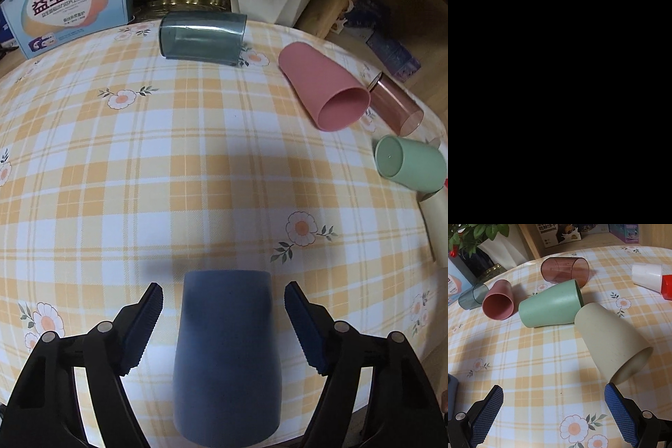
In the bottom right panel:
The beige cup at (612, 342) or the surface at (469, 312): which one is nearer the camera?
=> For the beige cup at (612, 342) versus the surface at (469, 312), closer to the camera is the beige cup at (612, 342).
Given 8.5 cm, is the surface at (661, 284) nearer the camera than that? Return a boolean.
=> False
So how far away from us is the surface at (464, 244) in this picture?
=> Seen from the camera, the surface at (464, 244) lies at a depth of 28.7 cm.
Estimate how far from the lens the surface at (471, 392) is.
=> The range from the camera to the surface at (471, 392) is 21.7 cm.
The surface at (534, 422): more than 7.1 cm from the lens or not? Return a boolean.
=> True
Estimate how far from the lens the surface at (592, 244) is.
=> The surface at (592, 244) appears at a camera distance of 46.6 cm.
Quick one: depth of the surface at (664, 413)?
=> From where the picture was taken, the surface at (664, 413) is about 12.5 cm away.
